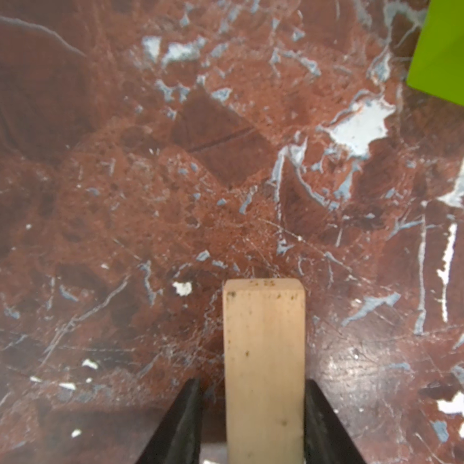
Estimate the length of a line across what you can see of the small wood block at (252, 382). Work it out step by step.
True span: about 2.3 cm
Endpoints: (224, 382), (304, 382)
Span in the image = 304 - 224 = 80 px
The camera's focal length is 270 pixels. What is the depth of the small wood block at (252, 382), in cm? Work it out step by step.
Depth = focal length * true span / span in the image = 270 * 2.3 / 80 = 7.8 cm
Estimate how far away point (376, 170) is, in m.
0.092
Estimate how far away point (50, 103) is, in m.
0.088
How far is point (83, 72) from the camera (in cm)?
8.7
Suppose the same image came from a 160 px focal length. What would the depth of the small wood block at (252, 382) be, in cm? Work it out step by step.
Depth = focal length * true span / span in the image = 160 * 2.3 / 80 = 4.6 cm
